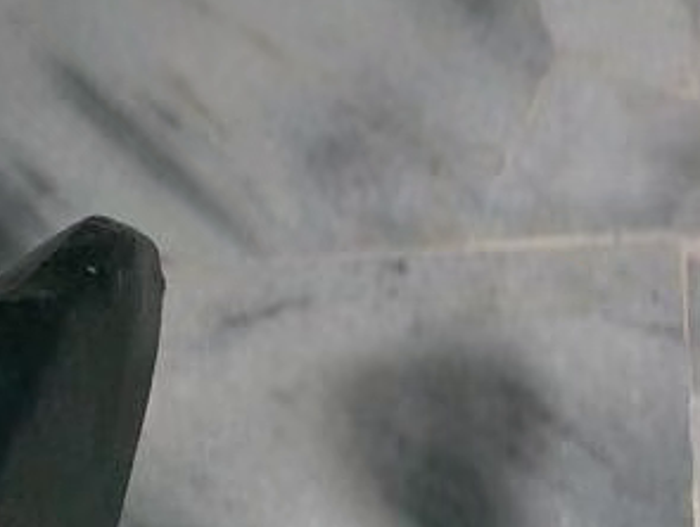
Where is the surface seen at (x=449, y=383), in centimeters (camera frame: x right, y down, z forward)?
(7.2, 8.3, 68.7)

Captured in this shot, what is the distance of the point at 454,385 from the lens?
2.250 feet

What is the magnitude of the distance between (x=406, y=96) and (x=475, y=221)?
12.1cm

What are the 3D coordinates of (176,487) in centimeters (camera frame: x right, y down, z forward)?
(-11.8, 15.4, 68.7)

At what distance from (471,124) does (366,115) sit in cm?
8.3

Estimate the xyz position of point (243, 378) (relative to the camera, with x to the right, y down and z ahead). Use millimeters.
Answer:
(-75, 81, 706)

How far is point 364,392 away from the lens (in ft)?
2.27

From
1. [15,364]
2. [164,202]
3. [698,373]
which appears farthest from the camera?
[164,202]

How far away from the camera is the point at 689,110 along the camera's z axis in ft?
2.40

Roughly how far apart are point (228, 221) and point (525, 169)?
0.23 metres

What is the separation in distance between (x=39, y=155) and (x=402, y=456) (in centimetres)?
38.0

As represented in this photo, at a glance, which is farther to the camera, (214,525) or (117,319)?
(214,525)

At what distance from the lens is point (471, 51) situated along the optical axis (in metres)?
0.77

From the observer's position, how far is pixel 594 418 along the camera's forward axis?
2.187 ft

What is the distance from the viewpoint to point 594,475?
655mm

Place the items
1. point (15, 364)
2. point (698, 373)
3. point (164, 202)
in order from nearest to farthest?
1. point (15, 364)
2. point (698, 373)
3. point (164, 202)

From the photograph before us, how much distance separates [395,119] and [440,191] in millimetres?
71

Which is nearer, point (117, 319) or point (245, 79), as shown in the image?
point (117, 319)

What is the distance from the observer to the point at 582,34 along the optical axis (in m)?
0.76

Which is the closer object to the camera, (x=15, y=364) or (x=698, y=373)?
(x=15, y=364)

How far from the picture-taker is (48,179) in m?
0.78

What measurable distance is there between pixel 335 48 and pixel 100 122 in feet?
0.66

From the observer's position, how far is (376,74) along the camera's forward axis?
773 millimetres
